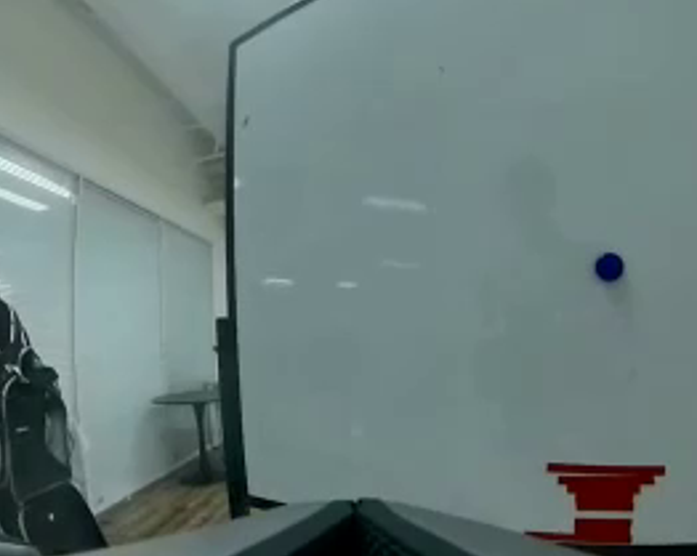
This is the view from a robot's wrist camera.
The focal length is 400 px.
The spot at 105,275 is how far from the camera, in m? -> 2.824 meters
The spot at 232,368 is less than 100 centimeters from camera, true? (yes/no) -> Yes
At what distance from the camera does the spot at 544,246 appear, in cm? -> 43.8 centimeters
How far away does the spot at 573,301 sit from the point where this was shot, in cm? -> 41.5 centimeters
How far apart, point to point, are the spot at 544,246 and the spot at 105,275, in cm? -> 317.2 centimeters
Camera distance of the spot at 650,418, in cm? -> 35.5 centimeters
